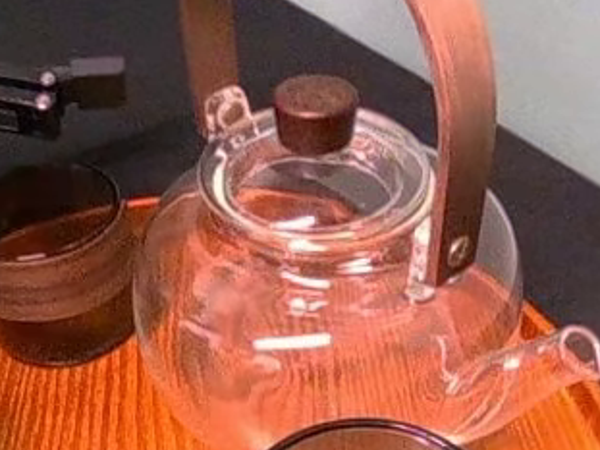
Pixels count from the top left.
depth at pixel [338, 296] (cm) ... 23.3
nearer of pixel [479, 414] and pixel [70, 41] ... pixel [479, 414]
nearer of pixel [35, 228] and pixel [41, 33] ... pixel [35, 228]
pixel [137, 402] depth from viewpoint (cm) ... 30.2
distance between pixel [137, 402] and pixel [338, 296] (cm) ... 11.5
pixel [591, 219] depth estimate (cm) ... 39.1
